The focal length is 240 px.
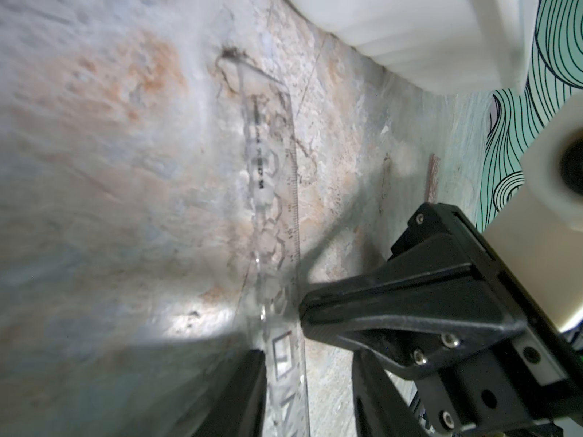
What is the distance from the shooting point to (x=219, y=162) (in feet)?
0.26

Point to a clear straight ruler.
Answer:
(277, 212)

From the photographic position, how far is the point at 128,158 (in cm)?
6.3

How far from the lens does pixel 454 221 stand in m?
0.14

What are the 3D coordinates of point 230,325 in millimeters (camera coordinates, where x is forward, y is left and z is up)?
(89, 22, -36)

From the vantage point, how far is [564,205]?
81 mm

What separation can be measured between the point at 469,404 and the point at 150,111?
0.18 meters

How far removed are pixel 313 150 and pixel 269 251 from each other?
1.87 inches

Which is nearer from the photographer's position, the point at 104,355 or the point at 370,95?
the point at 104,355

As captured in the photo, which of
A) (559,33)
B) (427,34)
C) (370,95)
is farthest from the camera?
(559,33)

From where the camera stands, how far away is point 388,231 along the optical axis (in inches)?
7.21

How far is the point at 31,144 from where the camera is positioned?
2.05 inches

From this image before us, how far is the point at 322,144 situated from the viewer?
115 millimetres

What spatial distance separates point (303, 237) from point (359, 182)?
54 millimetres

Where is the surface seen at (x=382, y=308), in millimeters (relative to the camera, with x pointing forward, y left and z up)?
(102, -40, -36)

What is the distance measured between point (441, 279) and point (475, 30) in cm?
9.3

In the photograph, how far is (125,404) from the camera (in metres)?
0.07

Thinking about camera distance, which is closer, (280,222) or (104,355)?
(104,355)
